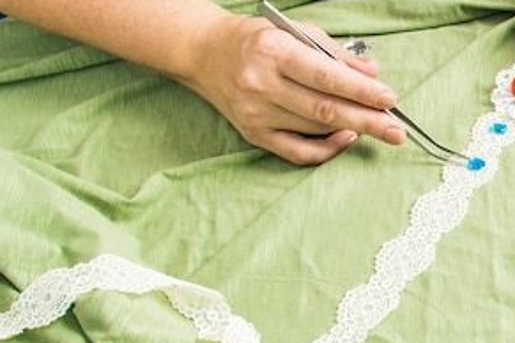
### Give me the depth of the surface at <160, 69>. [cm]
About 88.3 centimetres.

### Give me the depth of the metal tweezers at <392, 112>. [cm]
About 85.8 centimetres.

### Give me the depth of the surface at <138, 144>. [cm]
About 88.0 centimetres.

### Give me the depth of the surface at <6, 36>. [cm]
About 95.2 centimetres.

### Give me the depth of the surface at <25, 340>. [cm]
About 76.4 centimetres.

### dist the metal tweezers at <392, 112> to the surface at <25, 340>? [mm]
About 239 millimetres.

